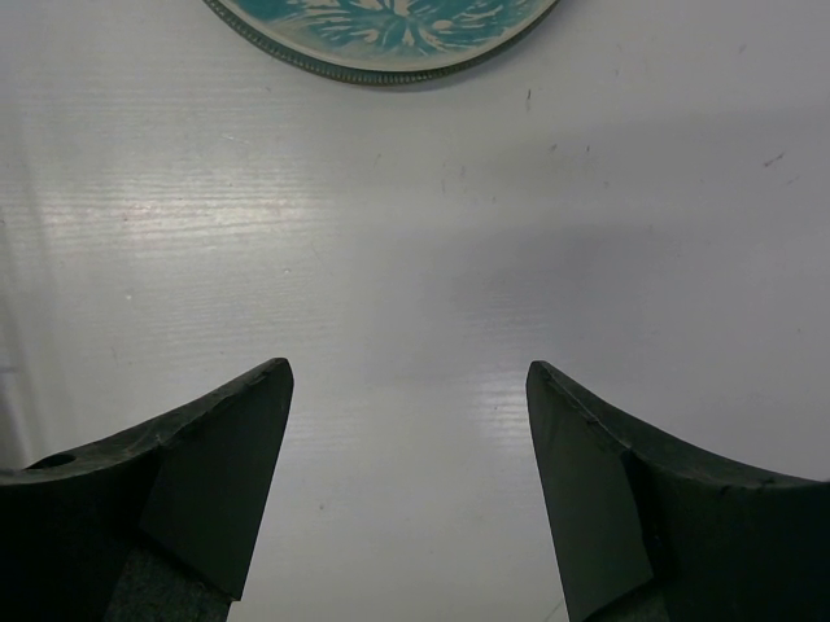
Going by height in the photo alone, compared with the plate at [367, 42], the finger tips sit lower.
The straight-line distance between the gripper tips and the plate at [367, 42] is 16.1 centimeters.
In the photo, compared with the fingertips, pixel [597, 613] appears lower.
